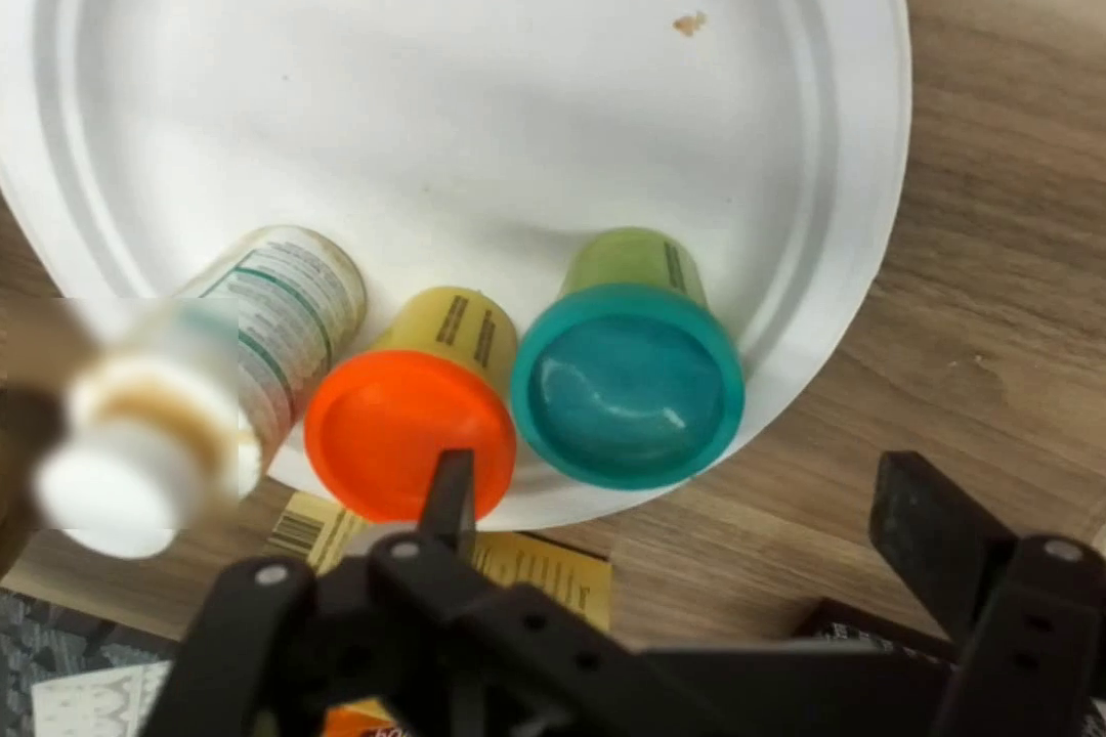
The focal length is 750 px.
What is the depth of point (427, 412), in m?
0.171
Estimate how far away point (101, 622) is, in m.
0.331
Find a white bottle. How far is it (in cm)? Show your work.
Location: (188, 402)
Edge pixels: (142, 324), (266, 467)
Apparent span = √((266 − 142)² + (467 − 324)²) = 189 px
True span ≈ 3.8 cm
Distance = focal length × true span ÷ apparent span = 750 × 3.8 ÷ 189 = 15.1 cm
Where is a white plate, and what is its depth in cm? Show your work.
Location: (462, 131)
Edge pixels: (23, 226), (890, 226)
Apparent span = 890 − 23 = 867 px
True span ≈ 21.4 cm
Distance = focal length × true span ÷ apparent span = 750 × 21.4 ÷ 867 = 18.5 cm
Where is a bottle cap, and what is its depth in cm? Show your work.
Location: (120, 479)
Edge pixels: (61, 446), (181, 525)
Apparent span = √((181 − 61)² + (525 − 446)²) = 144 px
True span ≈ 2.5 cm
Distance = focal length × true span ÷ apparent span = 750 × 2.5 ÷ 144 = 13.0 cm
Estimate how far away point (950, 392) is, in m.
0.212
